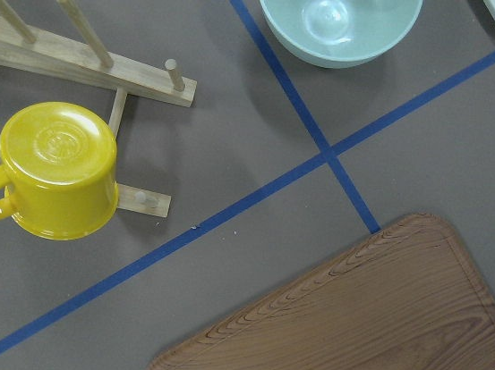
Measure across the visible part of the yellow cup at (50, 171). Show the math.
Actual span ≈ 9.2 cm
Endpoints: (50, 102), (50, 238)
Apparent span = 238 − 102 = 136 px
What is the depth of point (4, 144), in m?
0.242
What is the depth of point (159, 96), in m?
0.349
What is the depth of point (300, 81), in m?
0.372
